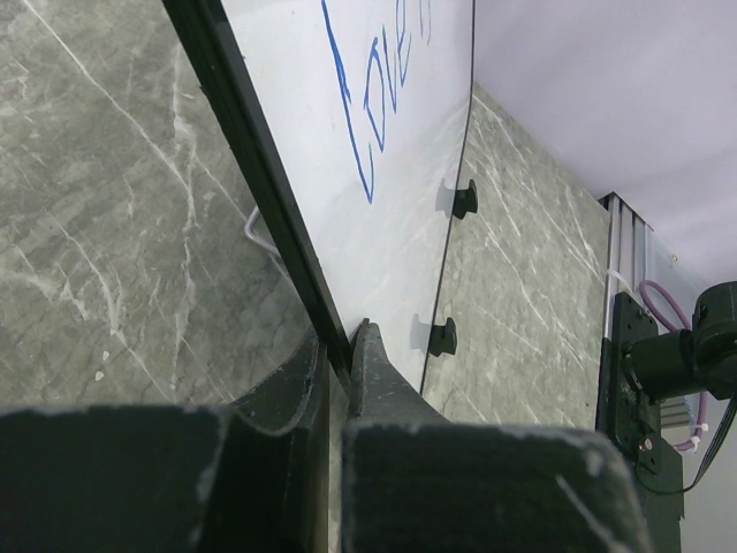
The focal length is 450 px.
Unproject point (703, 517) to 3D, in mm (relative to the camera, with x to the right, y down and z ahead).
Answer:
(333, 236, 442)

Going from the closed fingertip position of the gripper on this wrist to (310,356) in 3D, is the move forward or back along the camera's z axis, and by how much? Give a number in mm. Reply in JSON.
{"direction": "back", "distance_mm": 38}

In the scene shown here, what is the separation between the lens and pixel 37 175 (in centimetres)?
24.8

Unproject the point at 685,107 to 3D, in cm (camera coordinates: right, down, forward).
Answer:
(37.6, -20.2, 52.5)

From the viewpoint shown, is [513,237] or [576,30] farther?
[576,30]

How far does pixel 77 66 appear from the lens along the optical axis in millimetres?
288

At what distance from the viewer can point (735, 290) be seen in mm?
404

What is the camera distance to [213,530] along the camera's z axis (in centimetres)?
3.7

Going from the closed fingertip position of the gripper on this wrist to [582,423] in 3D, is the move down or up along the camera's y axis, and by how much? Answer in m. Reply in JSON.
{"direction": "down", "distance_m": 0.114}

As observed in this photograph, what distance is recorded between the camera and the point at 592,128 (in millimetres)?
578

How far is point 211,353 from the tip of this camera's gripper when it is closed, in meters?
0.141

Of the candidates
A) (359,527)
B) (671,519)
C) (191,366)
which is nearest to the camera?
(359,527)

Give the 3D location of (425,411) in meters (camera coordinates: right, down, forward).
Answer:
(0.011, 0.024, 0.081)

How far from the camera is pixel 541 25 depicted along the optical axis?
51.2cm

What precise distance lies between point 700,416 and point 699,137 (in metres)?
0.333

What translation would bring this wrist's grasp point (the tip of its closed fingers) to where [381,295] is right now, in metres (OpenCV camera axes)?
(0.012, -0.011, 0.026)

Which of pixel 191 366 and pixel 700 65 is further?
pixel 700 65

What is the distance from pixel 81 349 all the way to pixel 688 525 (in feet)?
1.742

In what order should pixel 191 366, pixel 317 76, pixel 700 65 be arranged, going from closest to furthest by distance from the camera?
pixel 317 76, pixel 191 366, pixel 700 65

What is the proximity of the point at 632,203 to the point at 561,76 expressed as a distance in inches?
8.93

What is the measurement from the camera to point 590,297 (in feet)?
1.662

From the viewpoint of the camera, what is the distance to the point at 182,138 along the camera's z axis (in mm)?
307

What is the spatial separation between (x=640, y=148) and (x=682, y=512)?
0.424m

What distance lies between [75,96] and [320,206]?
0.259 meters

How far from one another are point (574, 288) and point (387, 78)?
16.08 inches

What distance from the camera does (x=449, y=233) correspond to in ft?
1.300

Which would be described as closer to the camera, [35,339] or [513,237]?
[35,339]
